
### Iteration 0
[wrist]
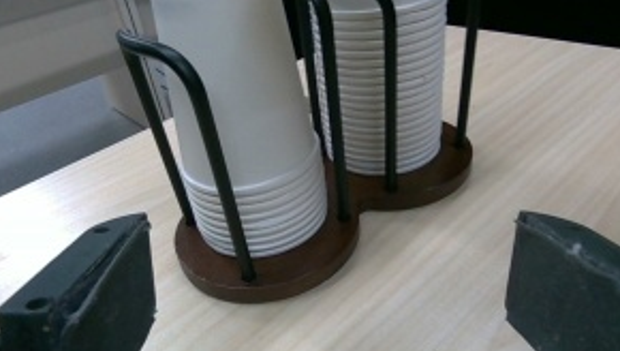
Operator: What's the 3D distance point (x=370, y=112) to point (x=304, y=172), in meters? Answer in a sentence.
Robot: It comes to 0.064 m.
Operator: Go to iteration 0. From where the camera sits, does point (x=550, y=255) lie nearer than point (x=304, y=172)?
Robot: Yes.

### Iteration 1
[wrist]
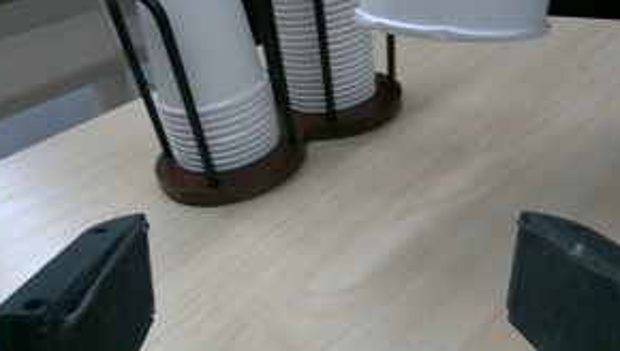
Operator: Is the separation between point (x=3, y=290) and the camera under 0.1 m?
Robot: No.
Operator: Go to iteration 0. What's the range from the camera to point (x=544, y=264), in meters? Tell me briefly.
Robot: 0.085 m.
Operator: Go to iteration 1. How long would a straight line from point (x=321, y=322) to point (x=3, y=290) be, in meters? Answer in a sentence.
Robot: That's roughly 0.181 m.
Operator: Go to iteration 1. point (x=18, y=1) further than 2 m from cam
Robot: No.
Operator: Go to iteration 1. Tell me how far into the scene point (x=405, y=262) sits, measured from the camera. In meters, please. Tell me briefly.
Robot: About 0.225 m.
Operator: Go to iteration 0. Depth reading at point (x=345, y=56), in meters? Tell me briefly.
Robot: Approximately 0.253 m.
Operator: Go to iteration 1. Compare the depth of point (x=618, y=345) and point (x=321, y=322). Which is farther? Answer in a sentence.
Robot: Point (x=321, y=322), it's more distant.
